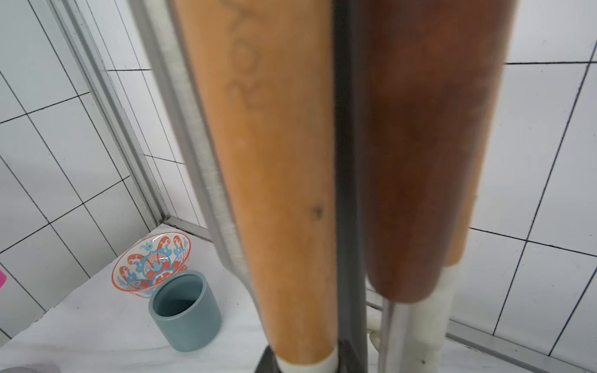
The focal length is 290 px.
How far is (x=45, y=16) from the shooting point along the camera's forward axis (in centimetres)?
48.4

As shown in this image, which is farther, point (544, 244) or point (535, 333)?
point (535, 333)

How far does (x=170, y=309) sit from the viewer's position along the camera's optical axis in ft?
1.331

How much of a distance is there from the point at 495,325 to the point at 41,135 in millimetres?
735

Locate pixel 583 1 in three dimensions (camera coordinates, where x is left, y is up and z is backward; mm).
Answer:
(-192, 116, -192)

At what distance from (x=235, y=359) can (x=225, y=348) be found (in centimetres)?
2.4

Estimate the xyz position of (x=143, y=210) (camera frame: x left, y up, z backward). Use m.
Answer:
(0.353, -0.051, -0.674)

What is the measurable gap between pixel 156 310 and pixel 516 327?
0.450m

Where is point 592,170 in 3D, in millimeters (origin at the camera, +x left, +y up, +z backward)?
(-242, 12, -233)

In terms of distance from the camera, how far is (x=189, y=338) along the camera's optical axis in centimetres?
37.8

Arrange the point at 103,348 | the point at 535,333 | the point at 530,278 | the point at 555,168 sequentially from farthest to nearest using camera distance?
the point at 103,348 → the point at 535,333 → the point at 530,278 → the point at 555,168

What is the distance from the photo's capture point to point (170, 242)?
51.8 cm

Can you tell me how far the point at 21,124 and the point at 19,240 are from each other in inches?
7.06

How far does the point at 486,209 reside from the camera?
11.60 inches

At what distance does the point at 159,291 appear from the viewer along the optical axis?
0.394 metres

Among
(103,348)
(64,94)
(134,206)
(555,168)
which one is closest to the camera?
(555,168)

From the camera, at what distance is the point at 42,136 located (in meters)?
0.504

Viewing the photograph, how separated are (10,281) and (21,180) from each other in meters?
0.160

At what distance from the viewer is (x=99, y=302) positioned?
1.615ft

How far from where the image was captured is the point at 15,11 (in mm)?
455

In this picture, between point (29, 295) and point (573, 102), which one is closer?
point (573, 102)

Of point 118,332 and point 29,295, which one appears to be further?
point 29,295

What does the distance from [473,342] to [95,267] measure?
68.4 cm
